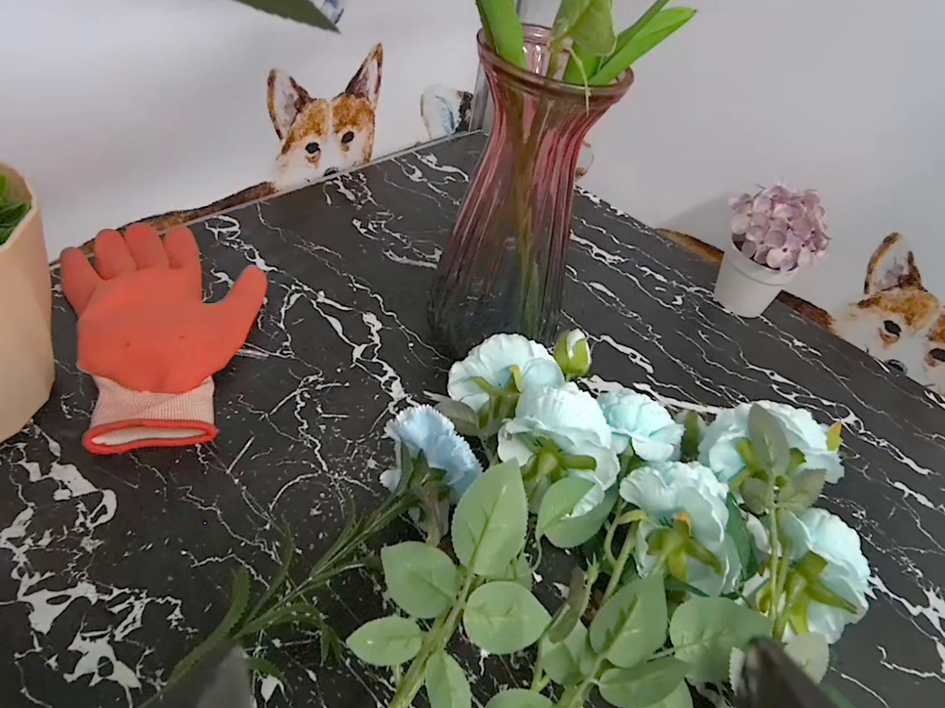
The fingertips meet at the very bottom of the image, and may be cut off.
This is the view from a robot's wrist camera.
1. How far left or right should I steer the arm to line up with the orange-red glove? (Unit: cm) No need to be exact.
Relative to the jaws, the side-to-side position of the orange-red glove is 22 cm left.
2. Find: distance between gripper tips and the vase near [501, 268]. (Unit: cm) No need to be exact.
The gap from the gripper tips to the vase near [501, 268] is around 34 cm.
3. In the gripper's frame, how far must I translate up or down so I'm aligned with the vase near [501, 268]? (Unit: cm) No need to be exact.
In the gripper's own frame, the vertical correction needed to align with the vase near [501, 268] is 7 cm down.
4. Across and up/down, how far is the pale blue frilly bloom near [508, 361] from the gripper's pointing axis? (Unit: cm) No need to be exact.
The sideways and vertical offset from the gripper's axis to the pale blue frilly bloom near [508, 361] is 1 cm right and 12 cm down.
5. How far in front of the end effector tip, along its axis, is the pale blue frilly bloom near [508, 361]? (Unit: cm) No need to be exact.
Measured along the approach axis, the fingertips are short of the pale blue frilly bloom near [508, 361] by 29 cm.
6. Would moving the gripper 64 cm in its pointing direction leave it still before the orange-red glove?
No
